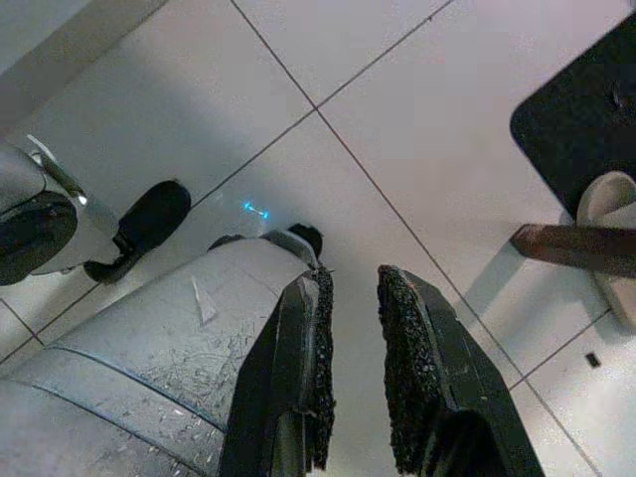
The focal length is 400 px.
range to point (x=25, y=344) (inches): 24
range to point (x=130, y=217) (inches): 24
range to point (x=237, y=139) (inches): 25
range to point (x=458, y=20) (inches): 27
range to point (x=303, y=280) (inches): 4
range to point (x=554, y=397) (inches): 28
